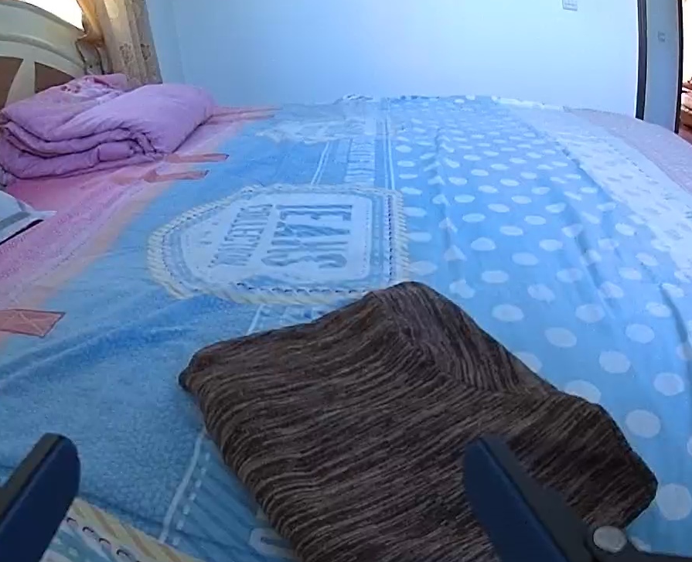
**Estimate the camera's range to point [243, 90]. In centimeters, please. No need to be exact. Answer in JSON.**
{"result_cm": 231}

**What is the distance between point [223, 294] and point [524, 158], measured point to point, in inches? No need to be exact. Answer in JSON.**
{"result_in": 26}

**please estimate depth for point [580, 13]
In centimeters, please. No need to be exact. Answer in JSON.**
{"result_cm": 197}

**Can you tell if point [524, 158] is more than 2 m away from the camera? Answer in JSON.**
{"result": false}

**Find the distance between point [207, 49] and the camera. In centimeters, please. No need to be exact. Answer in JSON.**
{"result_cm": 220}

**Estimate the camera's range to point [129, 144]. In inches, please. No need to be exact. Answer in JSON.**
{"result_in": 37}

